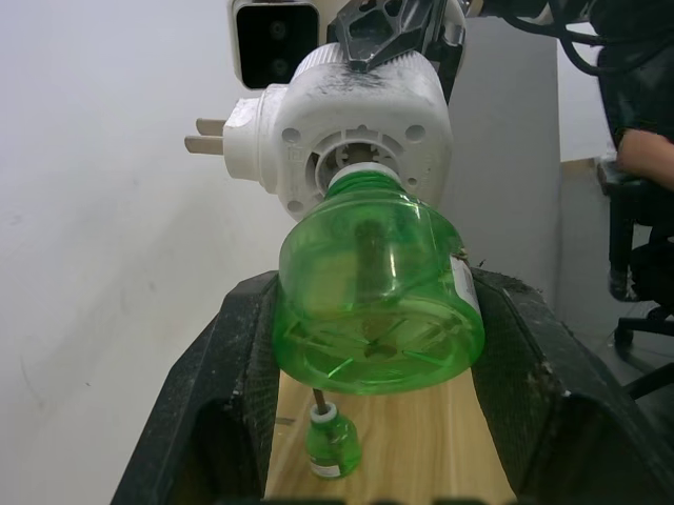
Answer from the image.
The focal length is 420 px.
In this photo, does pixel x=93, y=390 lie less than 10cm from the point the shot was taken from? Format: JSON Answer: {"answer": false}
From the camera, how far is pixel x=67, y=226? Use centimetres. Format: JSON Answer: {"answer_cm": 25.3}
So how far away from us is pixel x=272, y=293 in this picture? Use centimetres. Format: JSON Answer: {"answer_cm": 8.5}
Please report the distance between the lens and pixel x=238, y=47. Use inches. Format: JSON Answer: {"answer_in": 7.6}
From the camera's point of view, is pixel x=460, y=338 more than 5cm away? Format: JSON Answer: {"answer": true}
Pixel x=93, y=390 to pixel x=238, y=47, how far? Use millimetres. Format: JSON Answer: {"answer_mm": 216}
